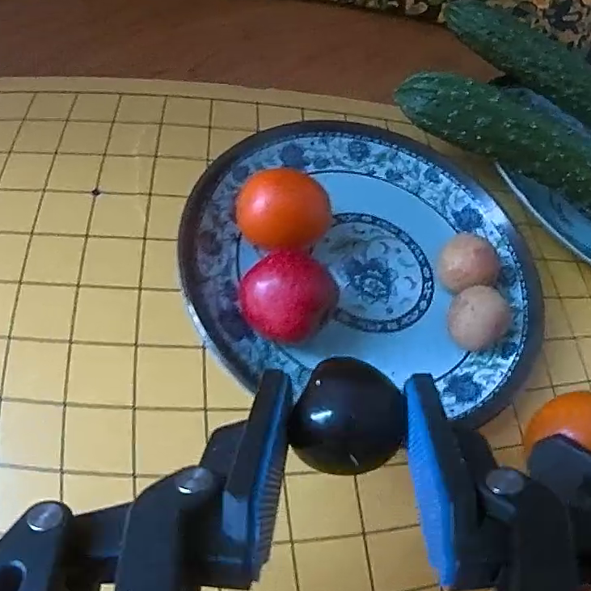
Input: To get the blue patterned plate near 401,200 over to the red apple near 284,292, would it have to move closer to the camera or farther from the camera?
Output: Closer.
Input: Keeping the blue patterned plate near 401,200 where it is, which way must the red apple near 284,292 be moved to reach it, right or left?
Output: Right.
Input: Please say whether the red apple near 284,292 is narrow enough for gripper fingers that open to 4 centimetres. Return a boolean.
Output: True
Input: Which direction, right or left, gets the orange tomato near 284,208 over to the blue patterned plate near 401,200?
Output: Right.
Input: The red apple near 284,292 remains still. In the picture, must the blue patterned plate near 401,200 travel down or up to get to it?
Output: Down.
